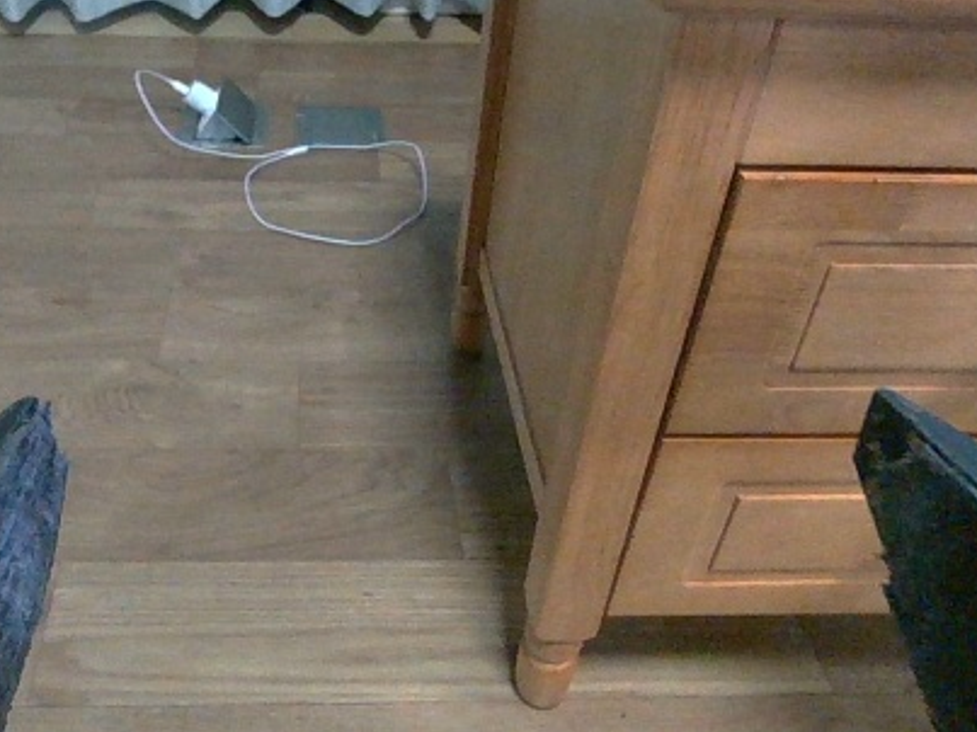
the depth at the drawer seen at (944, 289), in m? 0.427 metres
how much to nudge the hand left or right for the drawer seen at (944, 289)
In m, please. 0.254 metres to the right
